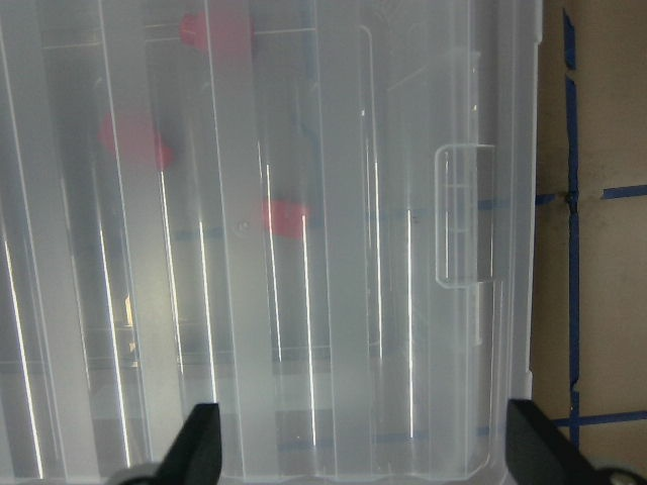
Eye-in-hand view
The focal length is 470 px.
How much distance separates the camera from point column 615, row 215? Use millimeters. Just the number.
455
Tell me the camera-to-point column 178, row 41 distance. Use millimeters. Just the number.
351
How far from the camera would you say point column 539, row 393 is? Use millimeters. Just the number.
484
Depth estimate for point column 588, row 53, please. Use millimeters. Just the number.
431
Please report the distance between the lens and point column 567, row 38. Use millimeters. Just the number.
429
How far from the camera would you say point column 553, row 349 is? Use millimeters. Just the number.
477
